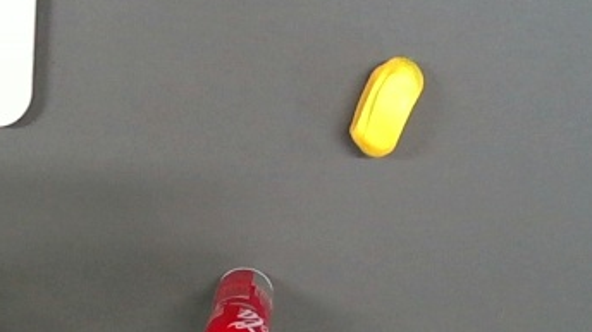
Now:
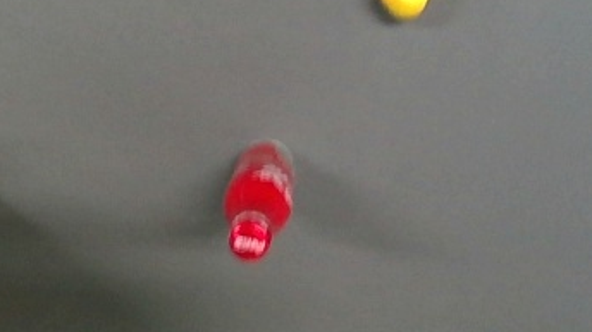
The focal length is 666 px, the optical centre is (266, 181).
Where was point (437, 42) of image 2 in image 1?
[409, 172]
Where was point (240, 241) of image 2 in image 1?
out of view
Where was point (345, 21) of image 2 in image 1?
[318, 155]
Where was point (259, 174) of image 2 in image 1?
[234, 324]
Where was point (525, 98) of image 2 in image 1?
[497, 224]
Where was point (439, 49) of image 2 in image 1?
[411, 179]
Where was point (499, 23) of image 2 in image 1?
[469, 154]
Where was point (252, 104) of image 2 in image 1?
[229, 233]
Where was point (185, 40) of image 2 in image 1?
[162, 174]
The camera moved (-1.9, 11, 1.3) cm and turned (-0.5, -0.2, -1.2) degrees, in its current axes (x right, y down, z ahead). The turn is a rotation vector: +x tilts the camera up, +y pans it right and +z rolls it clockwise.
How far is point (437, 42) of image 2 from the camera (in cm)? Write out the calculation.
Same point in image 1: (409, 172)
Lens distortion: small
Without the rotation = (409, 172) rotated by (0.5, 0.2, 1.2) degrees = (412, 169)
Parallax in y = 169 - 42 = 127 px
Pixels from centre = 169 - 181 = -12 px
Depth = (focal length * move down - pixels from centre * move ahead) / parallax = (666 * 11 - (-12) * 1.3) / 127 = (7326 - (-15.6)) / 127 = 7341.6 / 127 = 57.8 cm
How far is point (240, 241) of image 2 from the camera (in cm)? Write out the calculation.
Same point in image 1: out of view, so can't triangulate
Estimated depth ~ 42.8 cm
